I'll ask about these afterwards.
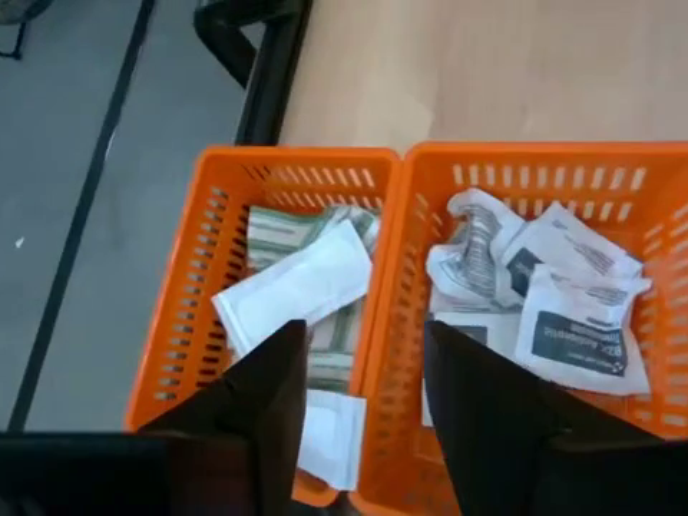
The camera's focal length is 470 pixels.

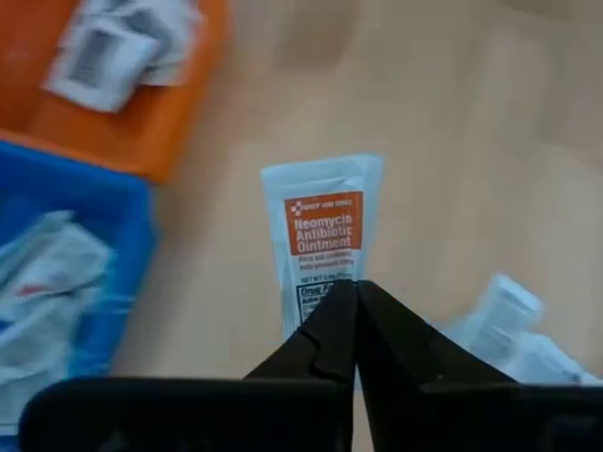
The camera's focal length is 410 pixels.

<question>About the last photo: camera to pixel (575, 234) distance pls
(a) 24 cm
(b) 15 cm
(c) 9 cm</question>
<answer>(a)</answer>
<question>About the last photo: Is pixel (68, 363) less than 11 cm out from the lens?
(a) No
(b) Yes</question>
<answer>(a)</answer>
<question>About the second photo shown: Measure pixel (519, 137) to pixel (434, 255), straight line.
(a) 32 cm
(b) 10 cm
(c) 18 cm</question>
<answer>(b)</answer>
